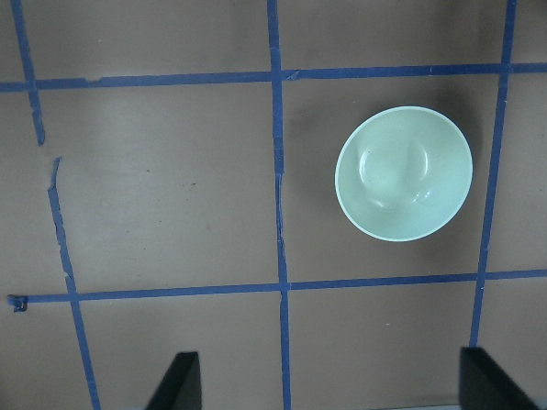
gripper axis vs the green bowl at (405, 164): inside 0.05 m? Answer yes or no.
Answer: No.
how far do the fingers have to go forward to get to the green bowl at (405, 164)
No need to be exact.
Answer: About 31 cm.
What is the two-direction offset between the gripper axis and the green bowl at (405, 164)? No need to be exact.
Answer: Right by 11 cm, then up by 7 cm.
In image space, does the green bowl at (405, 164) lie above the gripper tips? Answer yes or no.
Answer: Yes.
